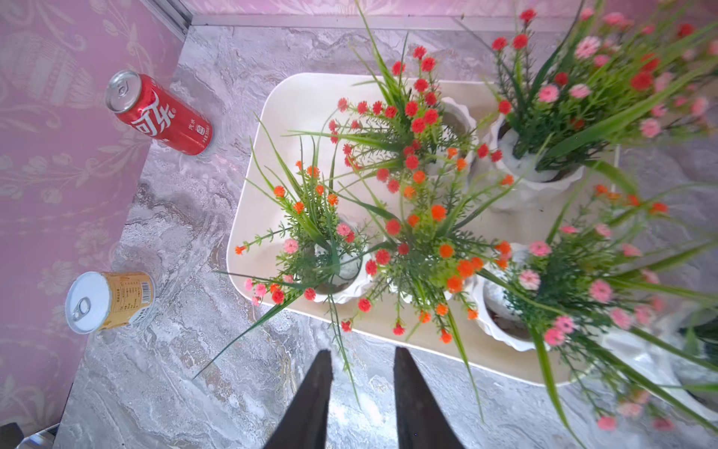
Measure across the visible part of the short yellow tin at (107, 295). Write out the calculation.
Real span ≈ 7.2 cm
Opposite edges: (102, 272), (115, 327)
Span in the image = √((115 − 102)² + (327 − 272)²) = 57 px
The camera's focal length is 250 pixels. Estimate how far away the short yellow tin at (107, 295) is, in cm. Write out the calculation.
Depth = focal length × real span ÷ span in the image = 250 × 7.2 ÷ 57 = 31.6 cm
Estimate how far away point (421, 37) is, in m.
0.366
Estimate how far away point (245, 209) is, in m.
0.300
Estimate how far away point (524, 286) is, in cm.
15.4
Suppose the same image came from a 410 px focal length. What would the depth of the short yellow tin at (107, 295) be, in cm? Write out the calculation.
Depth = focal length × real span ÷ span in the image = 410 × 7.2 ÷ 57 = 51.8 cm
